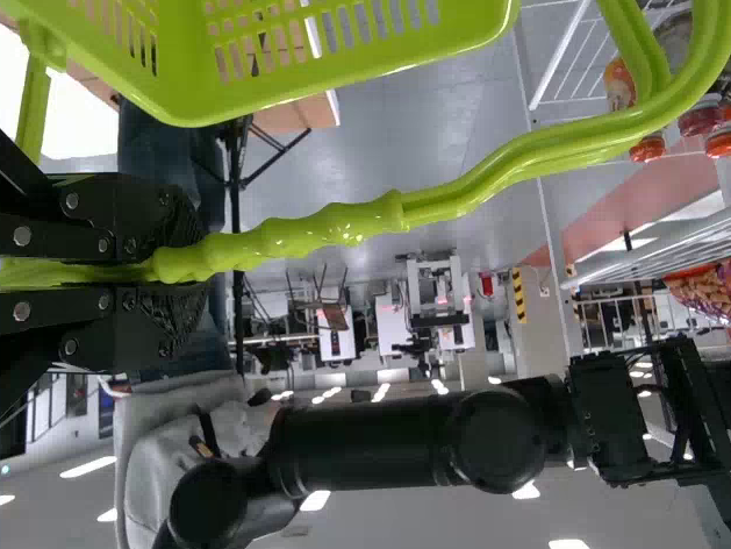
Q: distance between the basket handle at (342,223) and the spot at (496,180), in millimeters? approx 53 millimeters
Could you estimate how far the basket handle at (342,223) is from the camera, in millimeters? 152 millimeters or so.
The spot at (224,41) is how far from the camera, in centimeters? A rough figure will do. Roughly 32 centimeters.
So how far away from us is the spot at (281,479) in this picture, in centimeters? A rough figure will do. It's about 41 centimeters away.
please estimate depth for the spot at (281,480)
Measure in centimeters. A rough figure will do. That's 41 centimeters.
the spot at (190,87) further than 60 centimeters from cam No
